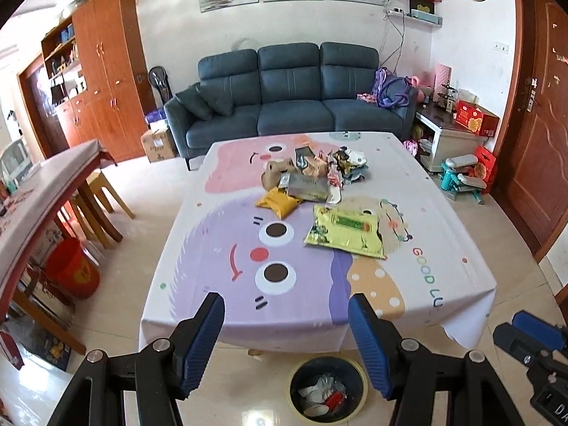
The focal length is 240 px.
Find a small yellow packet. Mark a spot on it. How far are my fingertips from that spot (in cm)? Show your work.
Where the fingertips would meet: at (288, 298), depth ~ 13.1 cm
Small yellow packet: at (278, 203), depth ~ 54.8 cm
Forward = object depth - fingertip depth = 54.8 - 13.1 = 41.7 cm
Right of the fingertips ~ -2.4 cm
Down from the fingertips ~ -10.6 cm
Total distance = sqrt(forward**2 + right**2 + down**2) = sqrt(41.7**2 + (-2.4)**2 + (-10.6)**2) = 43.1 cm
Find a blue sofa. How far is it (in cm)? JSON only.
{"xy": [290, 88], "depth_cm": 217.6}
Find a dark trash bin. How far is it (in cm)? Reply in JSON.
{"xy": [326, 390], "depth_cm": 80.3}
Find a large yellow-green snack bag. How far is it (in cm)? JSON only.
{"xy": [347, 229], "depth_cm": 46.6}
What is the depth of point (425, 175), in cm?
64.8
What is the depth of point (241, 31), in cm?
196.5
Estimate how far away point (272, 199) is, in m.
0.56
